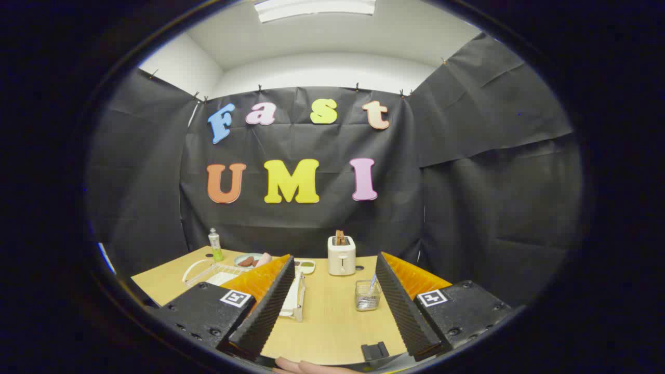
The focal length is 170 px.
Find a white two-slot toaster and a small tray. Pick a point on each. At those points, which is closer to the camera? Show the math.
White two-slot toaster: pixel (341, 255), depth ≈ 66.2 cm
Small tray: pixel (305, 266), depth ≈ 73.3 cm
Comparison: 66.2 < 73.3
Closer to the camera: white two-slot toaster
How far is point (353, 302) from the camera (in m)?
0.442
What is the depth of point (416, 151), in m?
1.098
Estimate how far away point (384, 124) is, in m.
1.086
